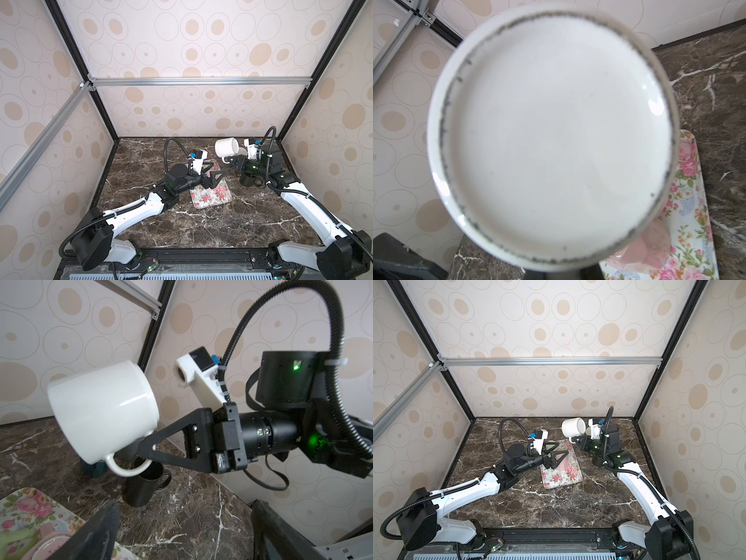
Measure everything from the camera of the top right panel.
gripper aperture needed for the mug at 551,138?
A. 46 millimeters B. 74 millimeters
B
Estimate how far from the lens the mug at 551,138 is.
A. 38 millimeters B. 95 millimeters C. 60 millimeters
C
